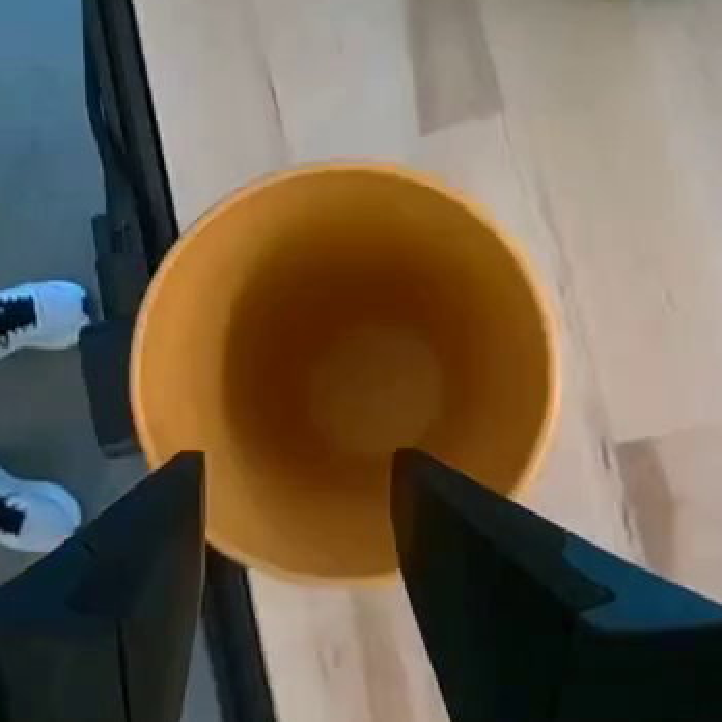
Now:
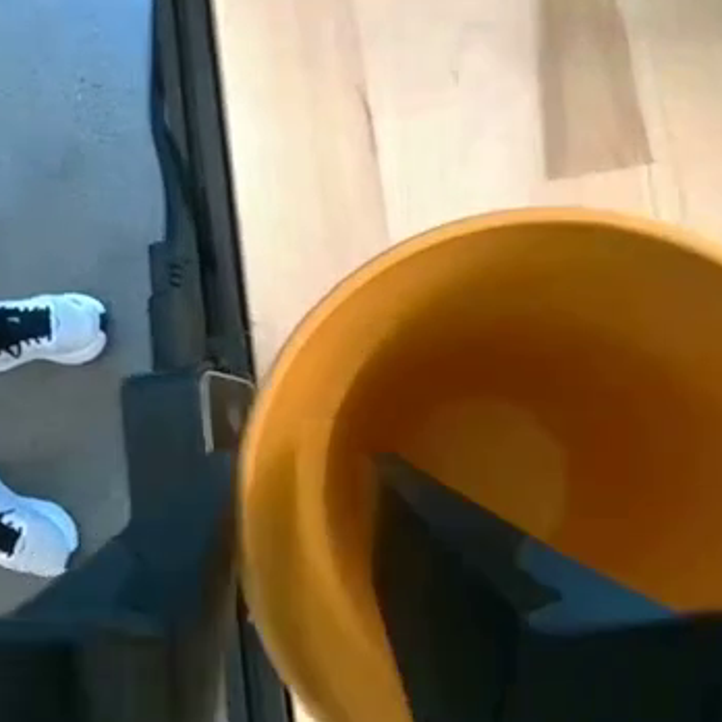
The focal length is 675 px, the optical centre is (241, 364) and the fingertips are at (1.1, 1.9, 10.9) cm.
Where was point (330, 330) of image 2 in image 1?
[193, 264]
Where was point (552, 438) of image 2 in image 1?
[431, 354]
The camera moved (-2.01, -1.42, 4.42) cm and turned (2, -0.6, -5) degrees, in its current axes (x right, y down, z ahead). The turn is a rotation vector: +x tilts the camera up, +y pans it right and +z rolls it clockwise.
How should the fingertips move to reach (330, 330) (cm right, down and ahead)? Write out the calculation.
Match in image 1: (193, 264)
Lens distortion: small
Corrected for the turn = (193, 264) rotated by (-2, 0.6, 5) degrees = (208, 285)
Disparity in x = 208 - 330 = -122 px
Pixels from centre = 208 - 241 = -33 px
Depth = (focal length · move right - pixels from centre · move ahead) / disparity = (675 · (-2.01) - (-33) · 4.42) / (-122) = (-1356.75 - (-145.86)) / (-122) = -1210.89 / (-122) = 9.9 cm
Right of the camera = (x - centre x) · depth / focal length = (330 - 241) · 9.9 / 675 = 1.3 cm
Down from the camera = (y - centre y) · depth / focal length = (330 - 364) · 9.9 / 675 = -0.5 cm
From the fingertips = (right, down, depth) - fingertips = (1.3, -0.5, 9.9) - (1.1, 1.9, 10.9) = (0.2, -2.4, -1.0) cm
Would closing now pinch that exact spot? no
